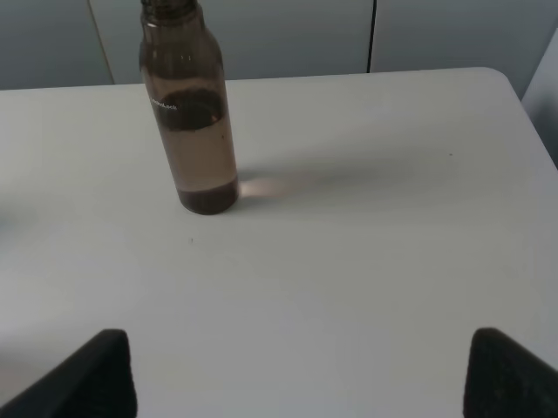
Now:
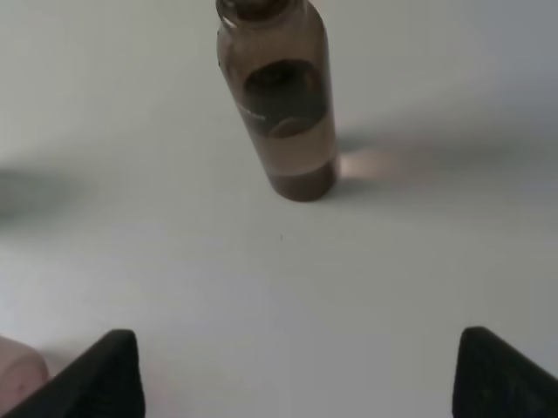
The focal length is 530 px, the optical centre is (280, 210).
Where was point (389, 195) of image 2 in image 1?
[282, 206]
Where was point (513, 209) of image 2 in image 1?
[380, 209]
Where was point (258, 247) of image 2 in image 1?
[170, 250]
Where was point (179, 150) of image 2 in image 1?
[98, 186]
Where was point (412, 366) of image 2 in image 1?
[311, 326]
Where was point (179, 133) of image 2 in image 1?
[98, 175]
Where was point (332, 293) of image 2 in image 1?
[238, 279]
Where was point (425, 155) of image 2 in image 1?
[309, 179]
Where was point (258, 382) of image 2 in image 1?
[171, 355]
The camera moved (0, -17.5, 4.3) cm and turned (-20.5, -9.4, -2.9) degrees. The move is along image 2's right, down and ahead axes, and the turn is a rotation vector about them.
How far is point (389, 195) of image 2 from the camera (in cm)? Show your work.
In image 1: (282, 206)
Lens distortion: small
Corrected for the turn = (282, 206) rotated by (20.5, 9.4, 2.9) degrees = (379, 8)
Parallax in y = 8 - 195 = -187 px
Pixels from centre = 8 - 210 = -202 px
Depth = (focal length * move down - pixels from centre * move ahead) / parallax = (530 * (-17.5) - (-202) * 4.3) / (-187) = (-9275 - (-868.6)) / (-187) = -8406.4 / (-187) = 45.0 cm
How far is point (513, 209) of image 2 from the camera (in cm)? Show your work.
In image 1: (380, 209)
Lens distortion: small
Corrected for the turn = (380, 209) rotated by (20.5, 9.4, 2.9) degrees = (490, 14)
Parallax in y = 14 - 209 = -195 px
Pixels from centre = 14 - 210 = -196 px
Depth = (focal length * move down - pixels from centre * move ahead) / parallax = (530 * (-17.5) - (-196) * 4.3) / (-195) = (-9275 - (-842.8)) / (-195) = -8432.2 / (-195) = 43.2 cm
